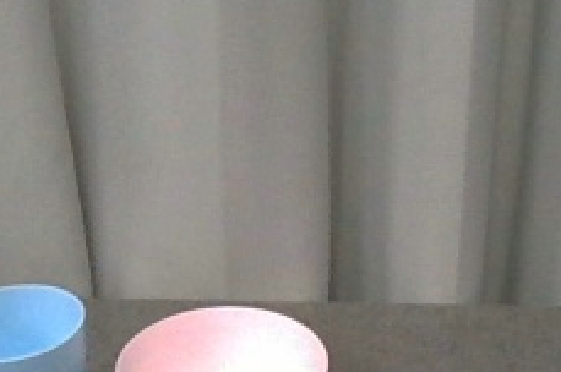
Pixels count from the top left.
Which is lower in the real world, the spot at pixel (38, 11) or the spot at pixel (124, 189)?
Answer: The spot at pixel (124, 189)
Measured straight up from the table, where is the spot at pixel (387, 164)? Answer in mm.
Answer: 97 millimetres
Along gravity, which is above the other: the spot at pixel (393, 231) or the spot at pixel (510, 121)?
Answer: The spot at pixel (510, 121)
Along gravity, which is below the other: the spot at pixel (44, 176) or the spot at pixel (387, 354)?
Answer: The spot at pixel (387, 354)
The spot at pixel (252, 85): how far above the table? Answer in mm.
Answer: 159 millimetres
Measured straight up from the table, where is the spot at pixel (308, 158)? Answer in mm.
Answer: 105 millimetres
